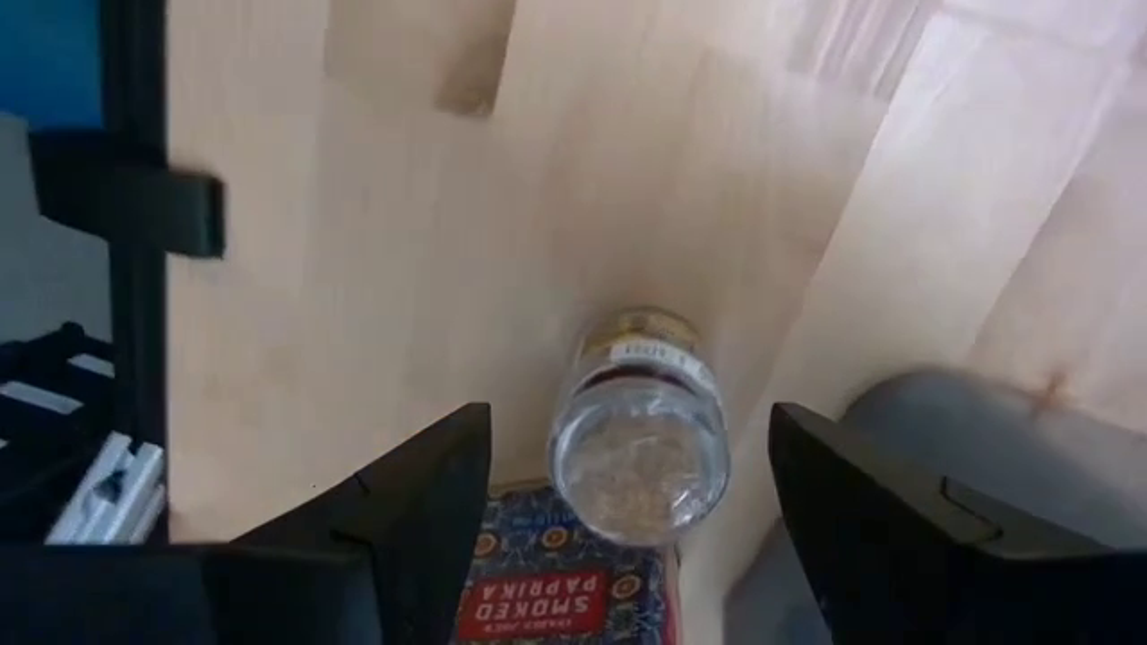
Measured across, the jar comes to four centimetres.
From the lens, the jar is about twelve centimetres away.
